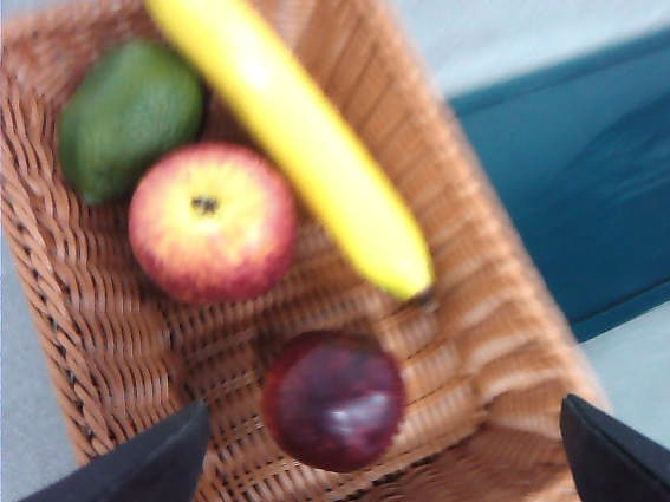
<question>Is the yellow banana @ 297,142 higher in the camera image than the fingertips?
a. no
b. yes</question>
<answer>b.</answer>
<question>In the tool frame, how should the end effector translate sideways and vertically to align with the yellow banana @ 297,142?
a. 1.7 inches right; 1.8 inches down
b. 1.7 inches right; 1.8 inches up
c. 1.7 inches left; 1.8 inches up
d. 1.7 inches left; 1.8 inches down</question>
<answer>c.</answer>
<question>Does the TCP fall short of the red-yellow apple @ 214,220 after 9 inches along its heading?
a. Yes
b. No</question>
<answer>b.</answer>
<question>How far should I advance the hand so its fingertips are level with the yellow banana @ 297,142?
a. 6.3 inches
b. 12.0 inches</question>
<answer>a.</answer>
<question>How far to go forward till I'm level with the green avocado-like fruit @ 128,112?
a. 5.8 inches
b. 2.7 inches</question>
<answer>a.</answer>
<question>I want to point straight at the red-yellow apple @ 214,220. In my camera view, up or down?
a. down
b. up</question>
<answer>b.</answer>
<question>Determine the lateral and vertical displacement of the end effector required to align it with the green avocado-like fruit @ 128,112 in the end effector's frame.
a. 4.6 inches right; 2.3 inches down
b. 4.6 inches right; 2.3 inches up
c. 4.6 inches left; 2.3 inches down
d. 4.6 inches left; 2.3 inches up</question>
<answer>d.</answer>
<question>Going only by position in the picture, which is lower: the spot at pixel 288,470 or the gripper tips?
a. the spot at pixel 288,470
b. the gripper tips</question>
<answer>a.</answer>
